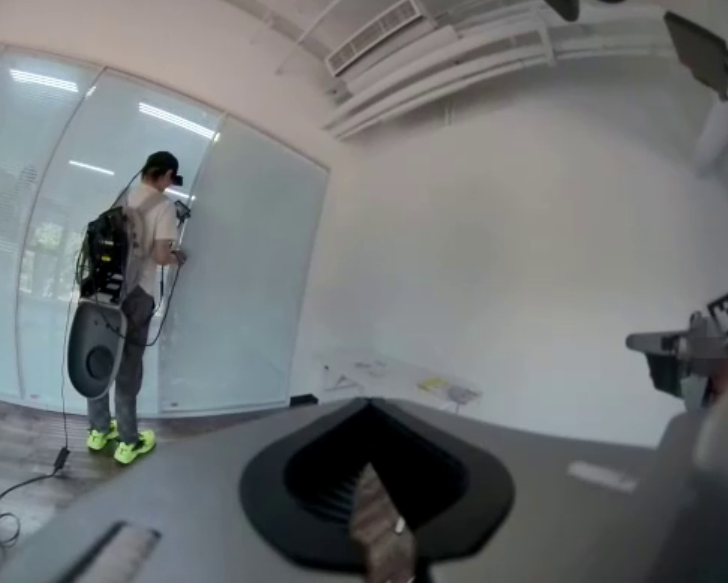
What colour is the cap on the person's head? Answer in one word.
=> Black
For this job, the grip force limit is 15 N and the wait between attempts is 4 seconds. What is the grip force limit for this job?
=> 15 N
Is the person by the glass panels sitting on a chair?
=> No, the person is standing.
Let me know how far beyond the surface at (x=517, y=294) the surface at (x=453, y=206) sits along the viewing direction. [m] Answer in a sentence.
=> The camera's distance to the surface at (x=453, y=206) is greater than its distance to the surface at (x=517, y=294) by 0.34 metres.
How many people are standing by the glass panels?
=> There is one person standing by the glass panels.
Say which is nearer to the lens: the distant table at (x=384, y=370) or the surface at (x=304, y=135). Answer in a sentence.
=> Of the distant table at (x=384, y=370) and the surface at (x=304, y=135), the camera is closer to the distant table at (x=384, y=370).
